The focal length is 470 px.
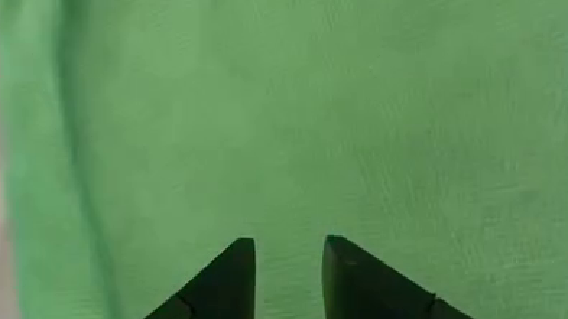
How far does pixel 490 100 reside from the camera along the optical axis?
0.401ft

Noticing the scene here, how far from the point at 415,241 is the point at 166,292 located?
7.4cm

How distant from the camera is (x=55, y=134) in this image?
0.487 feet

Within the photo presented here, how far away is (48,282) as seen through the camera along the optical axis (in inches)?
5.81

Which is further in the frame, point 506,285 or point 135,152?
point 135,152

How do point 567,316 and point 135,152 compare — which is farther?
point 135,152

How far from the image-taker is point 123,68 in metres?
0.144

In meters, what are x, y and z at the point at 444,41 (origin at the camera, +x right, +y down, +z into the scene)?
(0.041, -0.030, 0.125)

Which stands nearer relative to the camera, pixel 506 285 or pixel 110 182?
pixel 506 285

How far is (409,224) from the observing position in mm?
125

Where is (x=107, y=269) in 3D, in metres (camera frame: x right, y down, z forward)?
(-0.056, 0.035, 0.143)

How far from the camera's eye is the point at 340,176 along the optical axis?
12.9 cm

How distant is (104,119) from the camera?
145 mm

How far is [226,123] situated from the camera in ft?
0.448

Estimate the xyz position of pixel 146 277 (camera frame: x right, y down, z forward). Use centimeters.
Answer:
(-4.3, 3.7, 14.0)

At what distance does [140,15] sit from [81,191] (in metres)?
0.059

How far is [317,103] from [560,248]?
7.0 centimetres

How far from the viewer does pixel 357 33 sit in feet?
0.425

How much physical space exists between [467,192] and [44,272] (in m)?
0.132

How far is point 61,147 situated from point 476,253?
0.127 meters

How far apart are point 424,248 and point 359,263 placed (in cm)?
4.0
